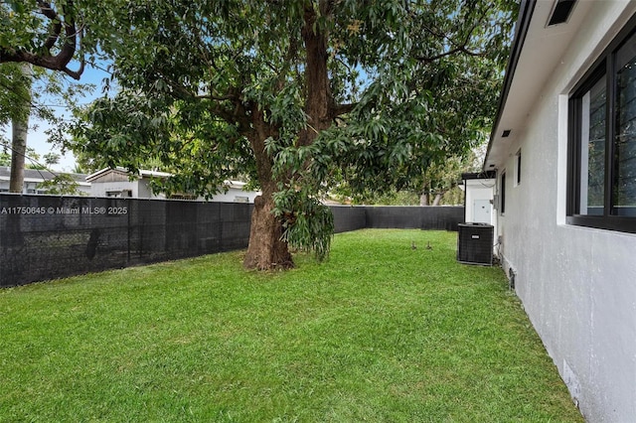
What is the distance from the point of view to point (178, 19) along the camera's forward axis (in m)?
5.10

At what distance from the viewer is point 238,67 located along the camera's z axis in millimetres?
5953

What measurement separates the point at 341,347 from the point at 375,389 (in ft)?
2.27

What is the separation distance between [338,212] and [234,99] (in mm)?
8685

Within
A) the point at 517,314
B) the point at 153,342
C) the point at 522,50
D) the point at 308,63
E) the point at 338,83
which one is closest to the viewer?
the point at 522,50

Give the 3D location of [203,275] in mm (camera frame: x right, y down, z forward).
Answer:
(-1988, 1110, 5820)

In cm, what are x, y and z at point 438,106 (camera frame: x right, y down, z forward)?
(219, -190, 611)

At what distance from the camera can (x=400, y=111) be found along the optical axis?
4527 mm

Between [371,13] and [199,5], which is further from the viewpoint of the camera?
[199,5]

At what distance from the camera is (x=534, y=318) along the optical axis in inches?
132

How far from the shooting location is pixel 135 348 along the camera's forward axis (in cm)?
288

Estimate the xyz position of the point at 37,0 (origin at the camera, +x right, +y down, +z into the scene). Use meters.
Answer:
(-3.33, -2.50, 3.98)

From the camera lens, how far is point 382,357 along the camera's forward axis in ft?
8.86

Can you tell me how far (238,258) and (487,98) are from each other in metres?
5.97

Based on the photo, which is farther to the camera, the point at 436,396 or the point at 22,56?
the point at 22,56

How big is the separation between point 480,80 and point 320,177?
385 cm

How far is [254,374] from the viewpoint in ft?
8.00

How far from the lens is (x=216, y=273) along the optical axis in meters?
5.99

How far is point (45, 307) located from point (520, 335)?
17.2 ft

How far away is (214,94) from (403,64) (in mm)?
3492

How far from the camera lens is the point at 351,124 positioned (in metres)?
4.56

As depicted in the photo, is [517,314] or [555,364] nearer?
[555,364]

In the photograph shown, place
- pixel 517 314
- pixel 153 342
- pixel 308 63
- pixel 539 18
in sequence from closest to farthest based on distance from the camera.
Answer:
pixel 539 18 → pixel 153 342 → pixel 517 314 → pixel 308 63
